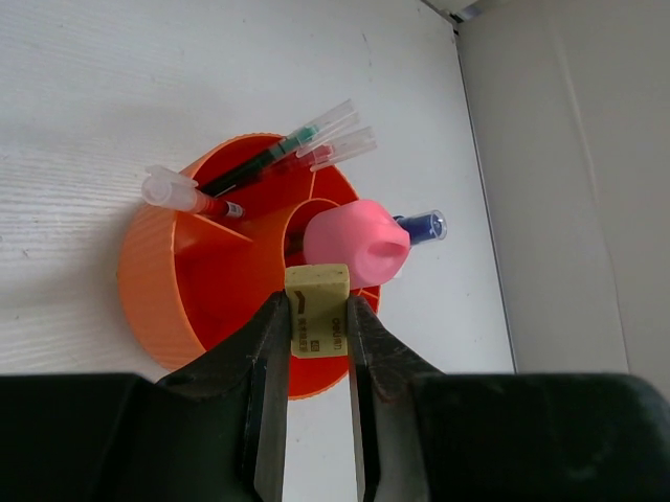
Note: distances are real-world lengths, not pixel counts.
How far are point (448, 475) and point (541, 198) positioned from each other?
74.4 centimetres

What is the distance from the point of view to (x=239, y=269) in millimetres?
213

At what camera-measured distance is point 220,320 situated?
24.4 cm

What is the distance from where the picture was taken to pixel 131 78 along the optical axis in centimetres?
27.1

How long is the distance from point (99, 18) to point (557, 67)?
670 millimetres

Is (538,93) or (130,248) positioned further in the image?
(538,93)

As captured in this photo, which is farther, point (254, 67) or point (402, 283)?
point (402, 283)

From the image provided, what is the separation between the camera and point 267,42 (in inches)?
14.45

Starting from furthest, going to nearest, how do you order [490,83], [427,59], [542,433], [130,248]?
[490,83] → [427,59] → [130,248] → [542,433]

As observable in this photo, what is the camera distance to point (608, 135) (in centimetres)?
62.3

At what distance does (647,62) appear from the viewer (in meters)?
0.58

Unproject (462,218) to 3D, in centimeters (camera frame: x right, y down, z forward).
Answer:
(18.1, -5.7, 59.7)

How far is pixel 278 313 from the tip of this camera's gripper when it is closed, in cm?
3.3

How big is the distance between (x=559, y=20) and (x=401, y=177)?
0.44 meters

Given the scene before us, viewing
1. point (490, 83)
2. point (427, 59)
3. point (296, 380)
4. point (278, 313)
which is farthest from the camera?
point (490, 83)

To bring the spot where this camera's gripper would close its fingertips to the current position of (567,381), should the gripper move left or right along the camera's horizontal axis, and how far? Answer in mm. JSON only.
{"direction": "right", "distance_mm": 25}

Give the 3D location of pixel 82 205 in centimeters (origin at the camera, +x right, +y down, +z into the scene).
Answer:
(-15.1, -3.0, 23.9)

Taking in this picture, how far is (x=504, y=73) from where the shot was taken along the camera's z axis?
71.6 centimetres

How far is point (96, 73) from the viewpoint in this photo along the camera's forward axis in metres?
0.26

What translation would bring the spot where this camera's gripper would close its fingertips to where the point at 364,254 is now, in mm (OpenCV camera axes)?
(18, -17, 30)

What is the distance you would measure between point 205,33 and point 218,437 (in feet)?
1.12

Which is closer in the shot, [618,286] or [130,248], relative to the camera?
[130,248]

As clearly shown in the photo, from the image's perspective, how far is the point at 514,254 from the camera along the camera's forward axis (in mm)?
718

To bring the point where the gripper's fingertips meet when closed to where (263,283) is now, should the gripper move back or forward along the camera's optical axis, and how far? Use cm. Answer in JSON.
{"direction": "forward", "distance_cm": 5.3}

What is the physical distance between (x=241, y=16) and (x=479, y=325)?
0.48 metres

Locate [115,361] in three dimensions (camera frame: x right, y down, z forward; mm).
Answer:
(-131, 62, 239)

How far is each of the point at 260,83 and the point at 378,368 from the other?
1.089ft
